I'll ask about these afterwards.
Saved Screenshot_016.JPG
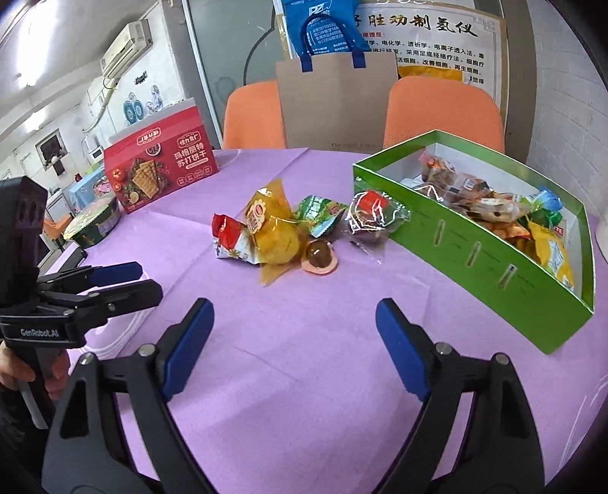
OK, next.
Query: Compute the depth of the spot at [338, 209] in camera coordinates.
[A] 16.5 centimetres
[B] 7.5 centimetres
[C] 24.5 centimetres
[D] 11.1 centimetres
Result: C
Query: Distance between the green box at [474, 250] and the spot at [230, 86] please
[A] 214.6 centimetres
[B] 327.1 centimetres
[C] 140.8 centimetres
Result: C
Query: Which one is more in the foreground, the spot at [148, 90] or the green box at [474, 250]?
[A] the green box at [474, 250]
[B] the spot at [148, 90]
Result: A
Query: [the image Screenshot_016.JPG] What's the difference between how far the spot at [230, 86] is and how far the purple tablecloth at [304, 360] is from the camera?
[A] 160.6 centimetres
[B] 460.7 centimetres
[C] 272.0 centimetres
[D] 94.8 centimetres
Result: D
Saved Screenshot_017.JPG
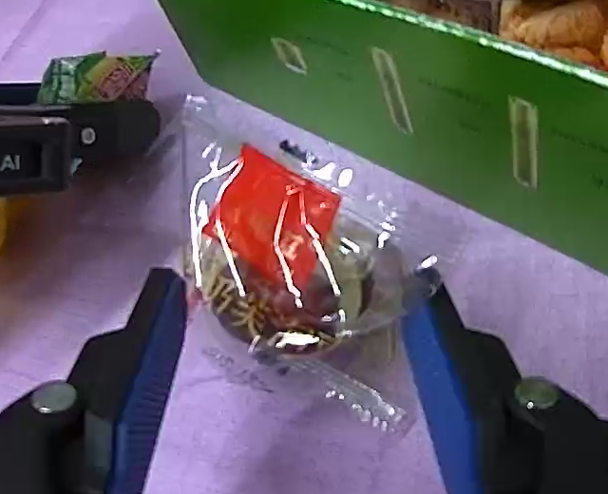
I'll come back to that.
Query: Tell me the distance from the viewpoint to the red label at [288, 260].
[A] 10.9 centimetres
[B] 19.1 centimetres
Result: A
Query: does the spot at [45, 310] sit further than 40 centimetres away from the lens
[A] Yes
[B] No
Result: B
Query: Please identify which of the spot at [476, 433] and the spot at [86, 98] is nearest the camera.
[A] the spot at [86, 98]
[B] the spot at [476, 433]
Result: B
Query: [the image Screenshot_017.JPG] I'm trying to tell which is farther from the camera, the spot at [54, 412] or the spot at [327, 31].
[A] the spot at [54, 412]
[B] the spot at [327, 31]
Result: B
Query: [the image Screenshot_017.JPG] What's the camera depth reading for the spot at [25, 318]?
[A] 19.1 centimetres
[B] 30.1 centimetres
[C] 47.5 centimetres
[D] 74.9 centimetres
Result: A
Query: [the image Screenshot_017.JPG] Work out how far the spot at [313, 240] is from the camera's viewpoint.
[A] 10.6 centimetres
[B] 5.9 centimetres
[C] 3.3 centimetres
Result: A
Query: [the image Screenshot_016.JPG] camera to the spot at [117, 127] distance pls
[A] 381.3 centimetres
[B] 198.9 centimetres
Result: B
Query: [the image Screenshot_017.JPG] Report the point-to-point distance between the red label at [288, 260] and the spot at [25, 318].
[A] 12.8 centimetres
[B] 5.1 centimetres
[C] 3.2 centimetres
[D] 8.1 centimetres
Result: A
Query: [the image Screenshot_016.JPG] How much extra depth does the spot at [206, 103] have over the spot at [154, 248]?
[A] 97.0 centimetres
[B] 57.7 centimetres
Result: A
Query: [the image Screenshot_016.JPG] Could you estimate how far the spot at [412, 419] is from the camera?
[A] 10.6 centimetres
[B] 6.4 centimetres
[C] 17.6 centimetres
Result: A
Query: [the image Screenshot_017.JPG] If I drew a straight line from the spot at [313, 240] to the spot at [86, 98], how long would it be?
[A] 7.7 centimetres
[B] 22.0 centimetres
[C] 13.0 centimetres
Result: C
